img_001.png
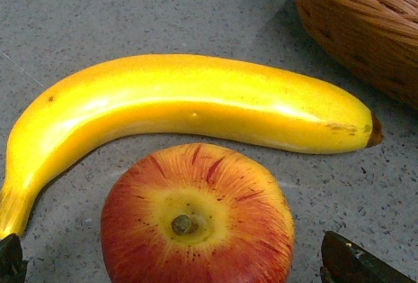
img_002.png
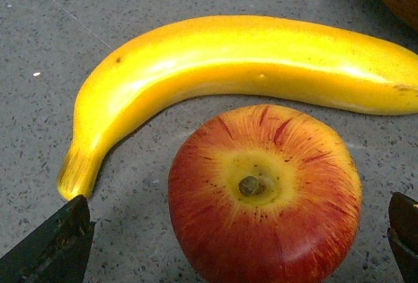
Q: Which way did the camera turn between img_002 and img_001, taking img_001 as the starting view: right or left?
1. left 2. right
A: 1
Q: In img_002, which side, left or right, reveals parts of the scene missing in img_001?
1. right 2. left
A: 2
